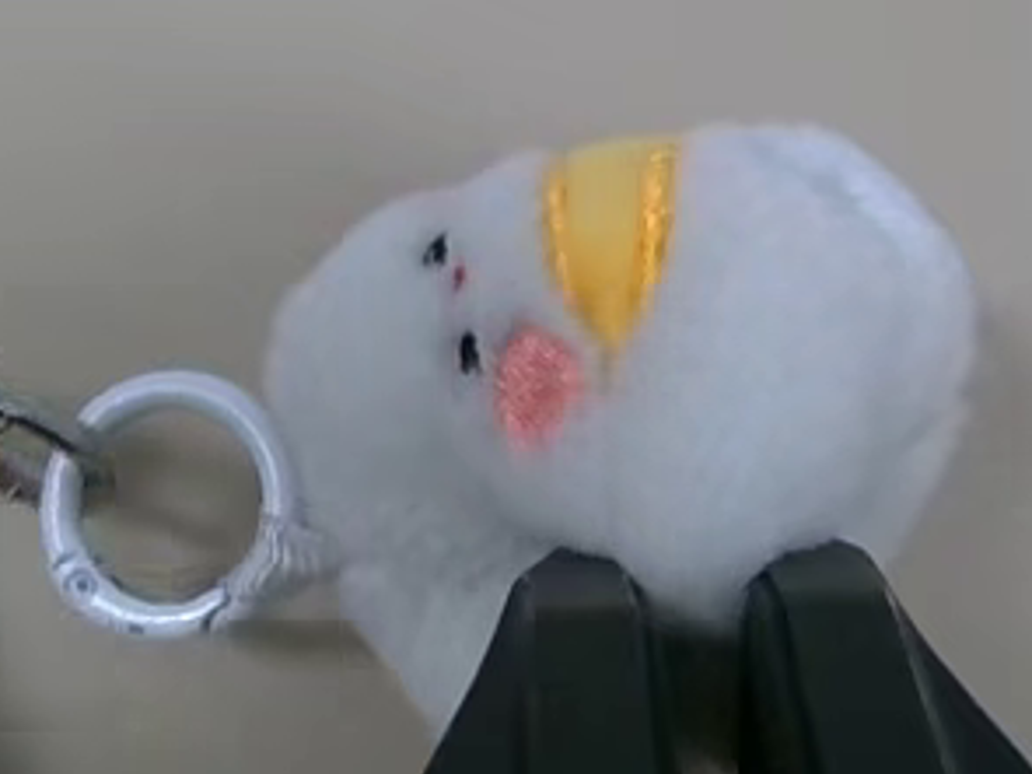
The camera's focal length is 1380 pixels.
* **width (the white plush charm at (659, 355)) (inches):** 1.4
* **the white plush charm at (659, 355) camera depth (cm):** 8.9
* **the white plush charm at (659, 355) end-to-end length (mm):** 51
